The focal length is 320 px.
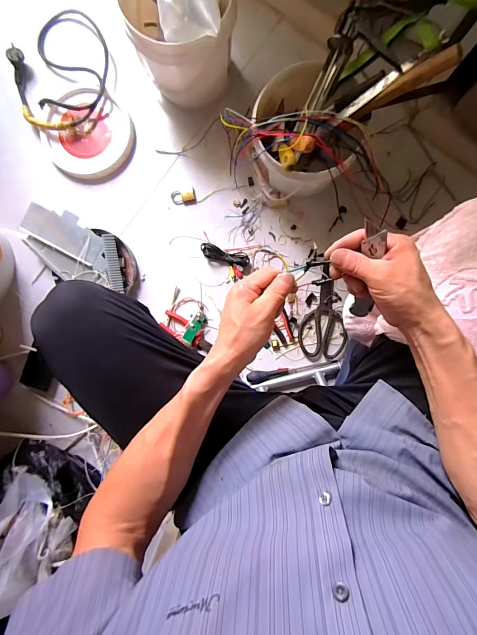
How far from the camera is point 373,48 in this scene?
574 mm

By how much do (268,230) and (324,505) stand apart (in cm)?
64.3

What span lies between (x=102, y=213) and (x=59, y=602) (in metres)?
0.755

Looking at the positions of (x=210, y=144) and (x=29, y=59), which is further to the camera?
(x=29, y=59)

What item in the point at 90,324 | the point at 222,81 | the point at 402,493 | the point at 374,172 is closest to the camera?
the point at 402,493

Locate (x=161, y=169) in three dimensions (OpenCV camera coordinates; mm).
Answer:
(-195, -374, 813)

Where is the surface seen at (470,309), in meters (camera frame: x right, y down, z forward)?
(0.272, -0.009, 0.378)

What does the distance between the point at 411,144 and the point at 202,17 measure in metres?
0.531

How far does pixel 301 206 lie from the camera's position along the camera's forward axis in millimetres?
805

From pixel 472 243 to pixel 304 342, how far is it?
0.454m

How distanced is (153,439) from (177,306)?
0.476 meters

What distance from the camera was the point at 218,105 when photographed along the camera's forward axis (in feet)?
2.684

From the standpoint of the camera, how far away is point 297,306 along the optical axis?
2.615ft

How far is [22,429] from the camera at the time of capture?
0.778 metres

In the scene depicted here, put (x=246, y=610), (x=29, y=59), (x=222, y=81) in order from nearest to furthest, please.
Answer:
(x=246, y=610) → (x=222, y=81) → (x=29, y=59)

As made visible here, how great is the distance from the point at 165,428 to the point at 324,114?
25.29 inches

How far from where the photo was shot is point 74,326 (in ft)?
1.261

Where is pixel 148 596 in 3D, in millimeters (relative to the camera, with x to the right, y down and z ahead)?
(-65, 203, 234)

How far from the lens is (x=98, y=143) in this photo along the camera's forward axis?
81.2 centimetres

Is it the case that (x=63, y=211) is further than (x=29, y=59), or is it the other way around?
(x=29, y=59)

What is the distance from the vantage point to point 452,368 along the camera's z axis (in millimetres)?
336

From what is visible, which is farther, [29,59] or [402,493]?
[29,59]

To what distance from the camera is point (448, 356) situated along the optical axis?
336 mm
